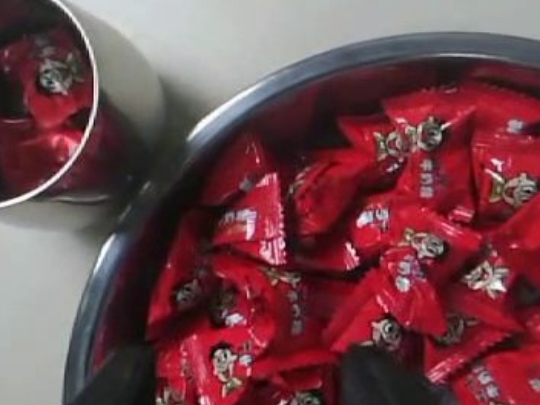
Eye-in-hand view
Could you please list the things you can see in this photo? There are many small wrapped packets, a large round metal bowl, a smaller round container, a pale surface, and dark blurry gripper tips at the bottom edge.
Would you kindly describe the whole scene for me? A large shiny metal bowl full of small red packets with cartoon faces and printed characters sits on a pale surface. A smaller round container at the upper left holds a few more of the same packets. Two dark, blurry shapes, likely the gripper's fingertips, reach in from the bottom edge.
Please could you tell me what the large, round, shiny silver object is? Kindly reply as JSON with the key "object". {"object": "metal bowl"}
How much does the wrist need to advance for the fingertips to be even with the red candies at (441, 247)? About 10.8 cm
